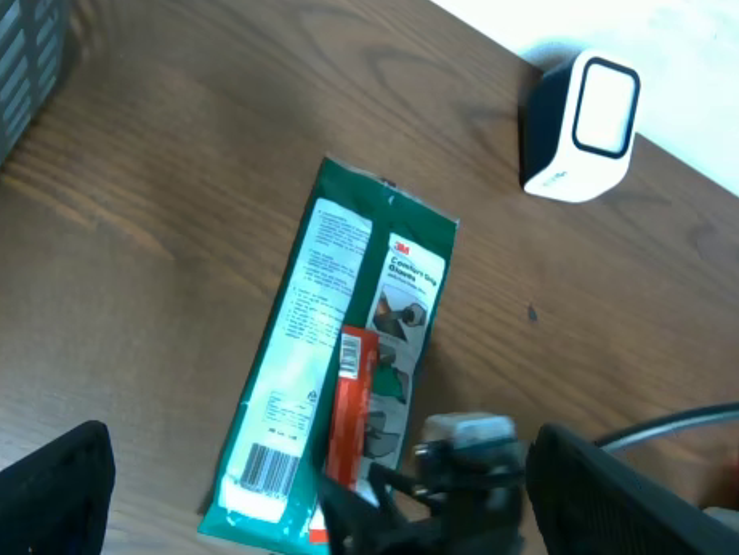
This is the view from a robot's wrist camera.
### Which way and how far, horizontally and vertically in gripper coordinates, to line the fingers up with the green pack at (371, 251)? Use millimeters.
44 millimeters to the right, 105 millimeters down

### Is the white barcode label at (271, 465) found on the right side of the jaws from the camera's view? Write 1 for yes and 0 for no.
0

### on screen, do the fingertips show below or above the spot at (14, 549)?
above

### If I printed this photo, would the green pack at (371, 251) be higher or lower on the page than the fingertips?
higher

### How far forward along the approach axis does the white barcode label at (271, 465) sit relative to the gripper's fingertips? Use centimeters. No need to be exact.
approximately 20 centimeters

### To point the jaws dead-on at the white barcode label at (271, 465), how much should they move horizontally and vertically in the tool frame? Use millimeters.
32 millimeters to the left, 216 millimeters down

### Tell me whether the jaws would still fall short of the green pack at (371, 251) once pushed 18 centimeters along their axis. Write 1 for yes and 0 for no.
1

